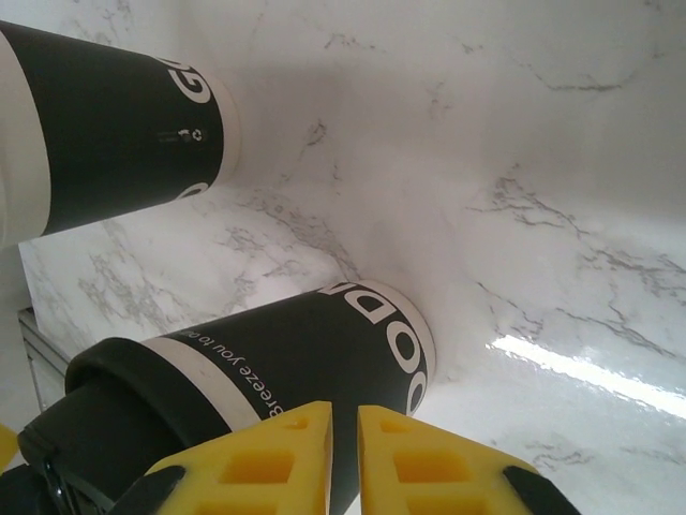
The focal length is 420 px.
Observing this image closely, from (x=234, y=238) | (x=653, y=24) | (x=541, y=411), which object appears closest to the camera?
(x=653, y=24)

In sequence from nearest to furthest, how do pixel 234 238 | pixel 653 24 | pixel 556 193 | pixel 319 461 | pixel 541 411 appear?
pixel 319 461 → pixel 653 24 → pixel 556 193 → pixel 541 411 → pixel 234 238

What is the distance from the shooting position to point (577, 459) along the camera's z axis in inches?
5.95

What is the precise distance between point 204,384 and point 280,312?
46 mm

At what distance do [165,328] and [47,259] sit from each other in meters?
0.225

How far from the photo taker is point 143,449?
90 mm

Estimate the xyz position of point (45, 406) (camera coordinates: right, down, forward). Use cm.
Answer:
(-42.3, 20.6, 59.5)

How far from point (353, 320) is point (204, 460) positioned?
89 millimetres

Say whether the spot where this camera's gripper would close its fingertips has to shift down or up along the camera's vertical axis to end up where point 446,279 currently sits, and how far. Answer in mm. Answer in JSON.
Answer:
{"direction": "up", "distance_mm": 29}

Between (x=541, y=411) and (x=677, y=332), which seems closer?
(x=677, y=332)

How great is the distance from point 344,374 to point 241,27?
6.53 inches

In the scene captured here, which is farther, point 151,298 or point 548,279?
point 151,298

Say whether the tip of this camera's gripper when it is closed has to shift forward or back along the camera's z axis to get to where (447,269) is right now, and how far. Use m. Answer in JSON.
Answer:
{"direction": "forward", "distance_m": 0.071}

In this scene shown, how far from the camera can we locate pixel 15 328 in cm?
57.5

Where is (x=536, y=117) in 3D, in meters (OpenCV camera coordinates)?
(0.061, -0.045, 0.131)

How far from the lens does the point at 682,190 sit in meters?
0.114

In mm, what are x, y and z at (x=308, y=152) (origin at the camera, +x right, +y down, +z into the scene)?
(-16, -49, 191)

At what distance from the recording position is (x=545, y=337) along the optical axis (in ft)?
0.483

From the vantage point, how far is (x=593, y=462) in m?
0.148

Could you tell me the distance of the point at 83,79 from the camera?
152 millimetres

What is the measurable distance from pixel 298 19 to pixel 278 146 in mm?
54

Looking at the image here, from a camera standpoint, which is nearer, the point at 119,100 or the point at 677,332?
the point at 677,332

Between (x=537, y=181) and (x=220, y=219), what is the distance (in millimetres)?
172

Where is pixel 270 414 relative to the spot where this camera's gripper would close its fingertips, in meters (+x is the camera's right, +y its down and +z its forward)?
(-0.019, 0.002, 0.012)

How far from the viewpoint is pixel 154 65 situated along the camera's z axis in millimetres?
184

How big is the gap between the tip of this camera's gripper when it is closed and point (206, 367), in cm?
3.8

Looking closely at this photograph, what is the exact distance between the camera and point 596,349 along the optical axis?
138 mm
